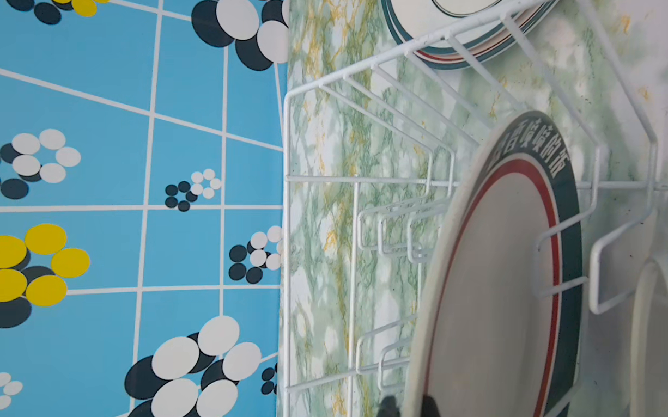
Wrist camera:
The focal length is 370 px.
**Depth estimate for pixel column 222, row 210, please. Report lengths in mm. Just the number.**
568

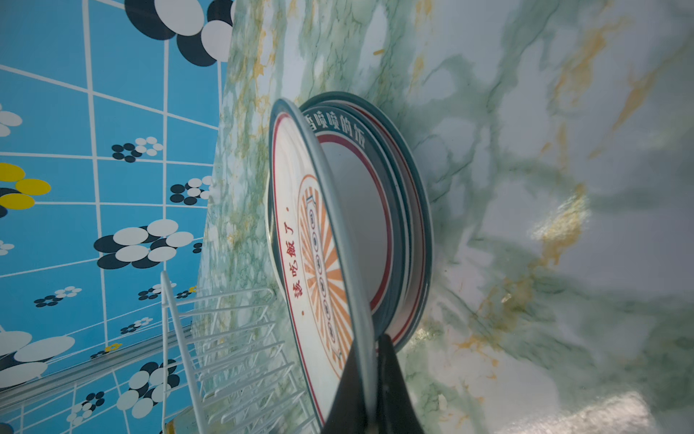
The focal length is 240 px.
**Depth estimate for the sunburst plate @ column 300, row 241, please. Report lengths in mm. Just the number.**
152

